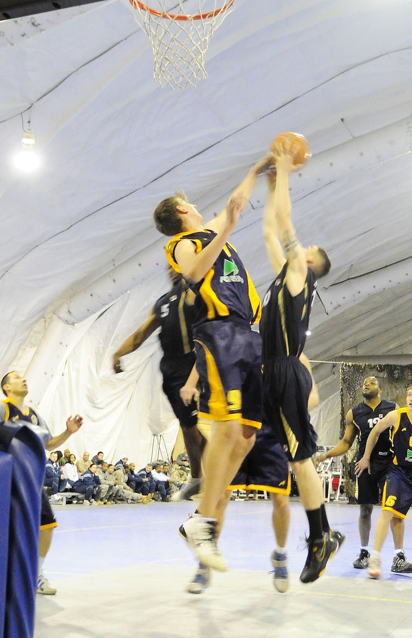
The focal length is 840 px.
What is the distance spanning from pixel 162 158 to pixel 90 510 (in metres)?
7.45

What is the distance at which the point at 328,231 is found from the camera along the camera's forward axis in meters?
19.4

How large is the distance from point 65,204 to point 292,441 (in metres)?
10.2

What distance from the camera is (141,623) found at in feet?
17.4

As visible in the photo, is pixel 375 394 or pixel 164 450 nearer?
pixel 375 394

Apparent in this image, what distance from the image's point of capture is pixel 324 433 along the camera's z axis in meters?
33.6

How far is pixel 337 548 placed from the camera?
4.75m

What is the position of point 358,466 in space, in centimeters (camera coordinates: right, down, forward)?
(161, 156, 889)

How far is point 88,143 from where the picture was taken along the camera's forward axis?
13.0 metres

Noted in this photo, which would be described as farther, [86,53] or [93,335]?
[93,335]

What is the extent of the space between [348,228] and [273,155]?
51.3 ft

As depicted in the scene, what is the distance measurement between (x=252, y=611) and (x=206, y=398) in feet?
6.24

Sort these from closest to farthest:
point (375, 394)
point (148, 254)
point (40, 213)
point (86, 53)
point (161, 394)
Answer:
point (375, 394), point (86, 53), point (40, 213), point (148, 254), point (161, 394)

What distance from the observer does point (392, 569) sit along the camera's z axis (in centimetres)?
827

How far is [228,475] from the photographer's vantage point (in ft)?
16.0

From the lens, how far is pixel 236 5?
429 inches

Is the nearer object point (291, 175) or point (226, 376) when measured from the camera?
point (226, 376)

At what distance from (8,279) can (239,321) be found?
1119cm

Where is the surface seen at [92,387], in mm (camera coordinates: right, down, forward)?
(-2699, 1631, 19865)

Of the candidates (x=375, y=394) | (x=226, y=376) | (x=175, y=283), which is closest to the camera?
(x=226, y=376)

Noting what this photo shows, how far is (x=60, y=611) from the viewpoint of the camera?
5685mm

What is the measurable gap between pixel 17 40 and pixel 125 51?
208 centimetres

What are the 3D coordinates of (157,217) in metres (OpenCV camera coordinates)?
(-0.29, -0.61, 5.14)
